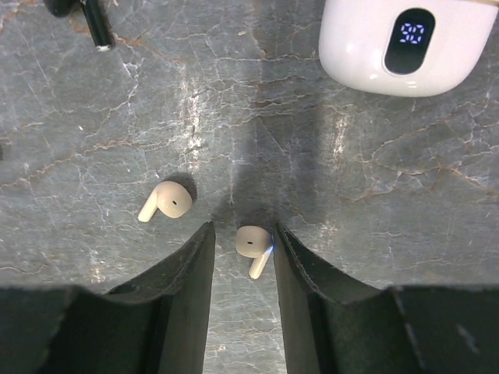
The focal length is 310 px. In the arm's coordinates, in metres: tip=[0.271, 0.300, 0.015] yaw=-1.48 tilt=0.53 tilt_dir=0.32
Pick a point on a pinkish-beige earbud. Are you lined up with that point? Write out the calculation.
Pinkish-beige earbud: at (253, 246)
Where the gripper would land: (244, 230)
Error right in the picture ≈ 0.004 m
Error up in the picture ≈ -0.007 m
Picture right, in the arm's axes = (cos(yaw), sin(yaw)) = (cos(-1.48), sin(-1.48)) = (0.091, -0.996)
Picture up, in the arm's axes = (-sin(yaw), cos(yaw)) = (0.996, 0.091)
Move = error right · picture right + error up · picture up = 0.004 · (0.091, -0.996) + (-0.007) · (0.996, 0.091) = (-0.007, -0.005) m
Target = tip + move = (0.271, 0.300) + (-0.007, -0.005) = (0.264, 0.295) m
Distance to move = √((-0.007)² + (-0.005)²) = 0.009 m
Lined up (within 0.02 m)? 0.009 < 0.02, so yes
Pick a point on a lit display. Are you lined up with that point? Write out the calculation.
Lit display: at (401, 43)
Where the gripper would land: (244, 230)
Error right in the picture ≈ 0.054 m
Error up in the picture ≈ 0.079 m
Picture right, in the arm's axes = (cos(yaw), sin(yaw)) = (cos(-1.48), sin(-1.48)) = (0.091, -0.996)
Picture up, in the arm's axes = (-sin(yaw), cos(yaw)) = (0.996, 0.091)
Move = error right · picture right + error up · picture up = 0.054 · (0.091, -0.996) + 0.079 · (0.996, 0.091) = (0.084, -0.047) m
Target = tip + move = (0.271, 0.300) + (0.084, -0.047) = (0.355, 0.253) m
Distance to move = √(0.084² + (-0.047)²) = 0.096 m
Lined up (within 0.02 m)? 0.096 ≥ 0.02, so no
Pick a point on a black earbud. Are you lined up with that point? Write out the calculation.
Black earbud: at (93, 20)
Where the gripper would land: (244, 230)
Error right in the picture ≈ -0.059 m
Error up in the picture ≈ 0.092 m
Picture right, in the arm's axes = (cos(yaw), sin(yaw)) = (cos(-1.48), sin(-1.48)) = (0.091, -0.996)
Picture up, in the arm's axes = (-sin(yaw), cos(yaw)) = (0.996, 0.091)
Move = error right · picture right + error up · picture up = -0.059 · (0.091, -0.996) + 0.092 · (0.996, 0.091) = (0.086, 0.067) m
Target = tip + move = (0.271, 0.300) + (0.086, 0.067) = (0.357, 0.367) m
Distance to move = √(0.086² + 0.067²) = 0.109 m
Lined up (within 0.02 m)? 0.109 ≥ 0.02, so no
